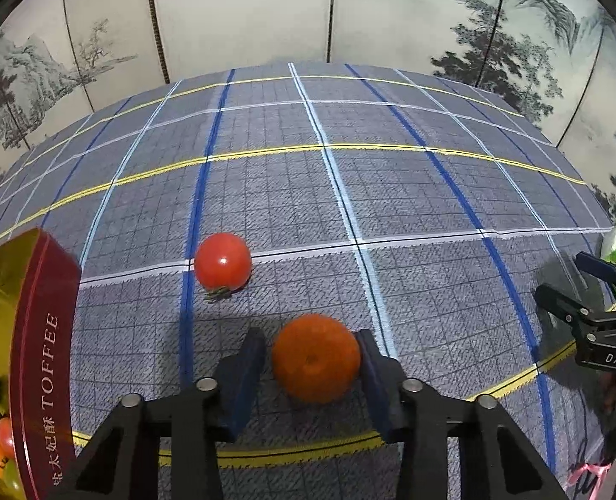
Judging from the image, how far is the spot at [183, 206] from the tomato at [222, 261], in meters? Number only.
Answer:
0.083
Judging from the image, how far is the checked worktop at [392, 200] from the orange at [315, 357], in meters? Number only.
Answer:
0.133
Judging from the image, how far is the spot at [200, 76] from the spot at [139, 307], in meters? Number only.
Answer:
0.439
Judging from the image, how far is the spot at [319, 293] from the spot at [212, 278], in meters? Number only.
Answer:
0.057
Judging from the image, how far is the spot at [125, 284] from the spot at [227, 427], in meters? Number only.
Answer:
0.126
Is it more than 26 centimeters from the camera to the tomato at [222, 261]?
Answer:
No
